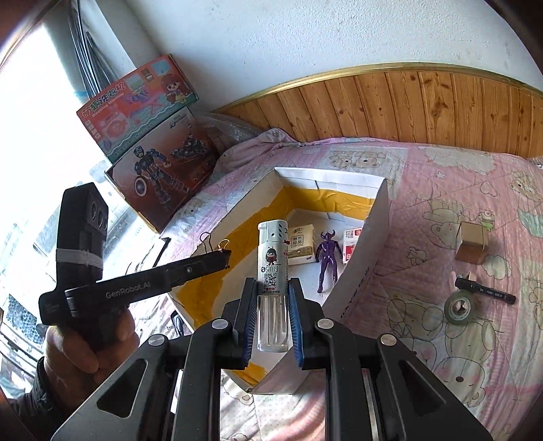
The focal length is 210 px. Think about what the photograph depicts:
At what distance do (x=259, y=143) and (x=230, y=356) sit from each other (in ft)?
2.519

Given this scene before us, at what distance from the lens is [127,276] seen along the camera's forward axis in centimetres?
10.9

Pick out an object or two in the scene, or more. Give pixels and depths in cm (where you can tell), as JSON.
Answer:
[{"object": "tape roll", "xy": [460, 307]}, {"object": "black marker", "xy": [485, 291]}, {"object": "gold cube box", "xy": [471, 244]}, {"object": "white lighter", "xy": [272, 261], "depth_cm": 12.3}]

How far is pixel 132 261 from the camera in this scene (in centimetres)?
72.1

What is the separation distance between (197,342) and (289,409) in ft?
0.817

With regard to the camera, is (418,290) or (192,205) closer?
(418,290)

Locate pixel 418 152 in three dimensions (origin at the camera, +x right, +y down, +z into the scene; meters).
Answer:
(0.388, -0.204, 0.421)

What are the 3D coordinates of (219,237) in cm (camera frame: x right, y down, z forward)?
(-8.9, 1.2, 35.0)

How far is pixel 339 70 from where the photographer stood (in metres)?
0.427

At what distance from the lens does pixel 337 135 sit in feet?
1.999

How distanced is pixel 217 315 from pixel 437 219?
0.452 metres

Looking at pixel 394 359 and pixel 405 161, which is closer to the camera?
pixel 394 359

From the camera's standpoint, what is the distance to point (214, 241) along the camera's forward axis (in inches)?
13.57

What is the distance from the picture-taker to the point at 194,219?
0.672 m

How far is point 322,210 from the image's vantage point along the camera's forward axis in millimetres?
404

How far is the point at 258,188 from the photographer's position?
15.18 inches

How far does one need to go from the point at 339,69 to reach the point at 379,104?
0.484 ft

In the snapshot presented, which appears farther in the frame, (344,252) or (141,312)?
(141,312)
